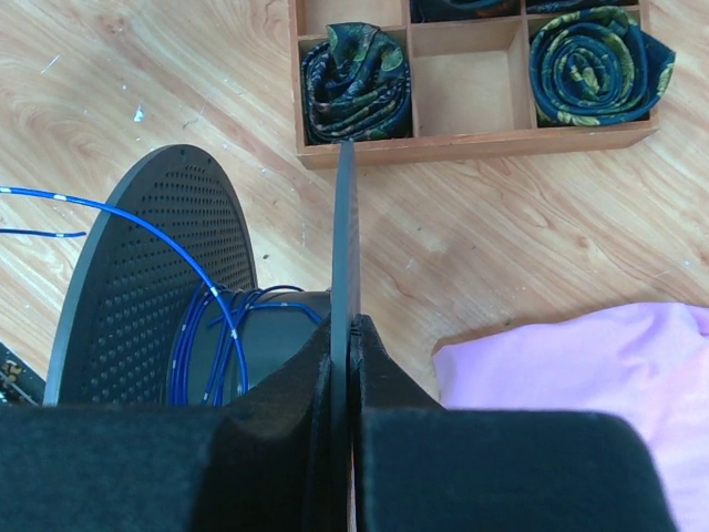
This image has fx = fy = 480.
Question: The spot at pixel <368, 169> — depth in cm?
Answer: 39.3cm

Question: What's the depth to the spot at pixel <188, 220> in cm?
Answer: 17.2cm

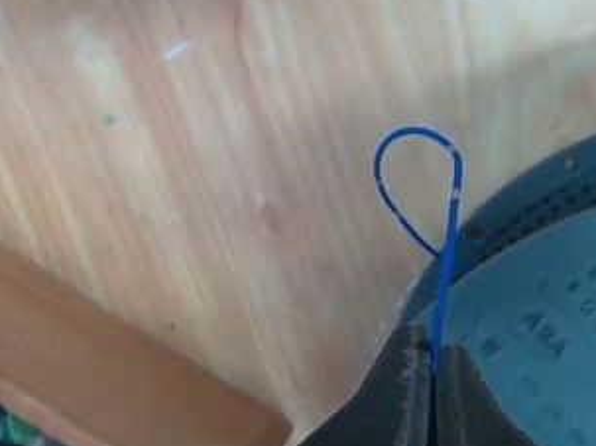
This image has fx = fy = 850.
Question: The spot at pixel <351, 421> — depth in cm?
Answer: 10.2cm

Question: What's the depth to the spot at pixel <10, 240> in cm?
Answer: 27.3cm

